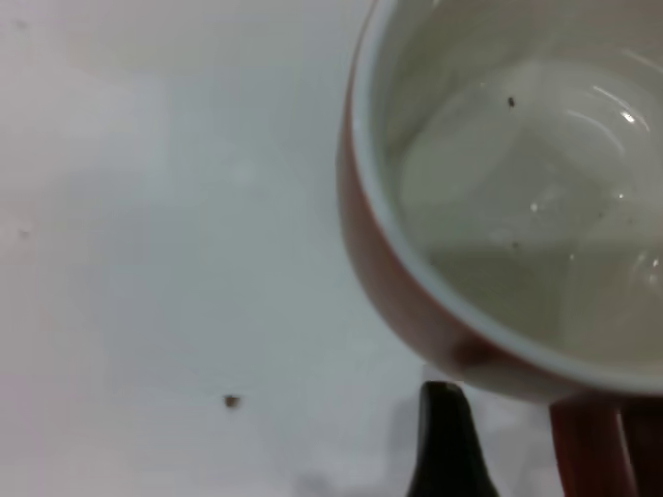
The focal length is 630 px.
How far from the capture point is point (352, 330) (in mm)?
158

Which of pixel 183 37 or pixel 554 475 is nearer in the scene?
pixel 554 475

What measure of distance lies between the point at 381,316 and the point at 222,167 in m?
0.057

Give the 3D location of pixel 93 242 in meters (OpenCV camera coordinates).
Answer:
(-0.062, -0.003, 0.168)

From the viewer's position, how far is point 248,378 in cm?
15.9

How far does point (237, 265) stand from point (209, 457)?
4.8 cm

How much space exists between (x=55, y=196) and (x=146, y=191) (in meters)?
0.025

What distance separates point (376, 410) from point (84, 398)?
0.075 m

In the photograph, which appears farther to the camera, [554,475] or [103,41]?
[103,41]

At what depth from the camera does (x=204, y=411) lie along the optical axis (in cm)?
15.9

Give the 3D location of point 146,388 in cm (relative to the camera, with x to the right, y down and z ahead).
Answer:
(-4.6, 3.5, 16.2)

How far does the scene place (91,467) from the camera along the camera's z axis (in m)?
0.161

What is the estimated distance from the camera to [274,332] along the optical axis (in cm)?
16.0

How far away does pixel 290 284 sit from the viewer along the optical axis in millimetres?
161

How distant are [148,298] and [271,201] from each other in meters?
0.041

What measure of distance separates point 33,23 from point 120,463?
123 mm

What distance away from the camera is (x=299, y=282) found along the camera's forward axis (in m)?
0.161

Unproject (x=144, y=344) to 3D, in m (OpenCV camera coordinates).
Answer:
(-0.047, 0.023, 0.163)

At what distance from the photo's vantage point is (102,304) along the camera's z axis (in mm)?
166

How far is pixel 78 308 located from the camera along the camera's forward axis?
0.167 meters
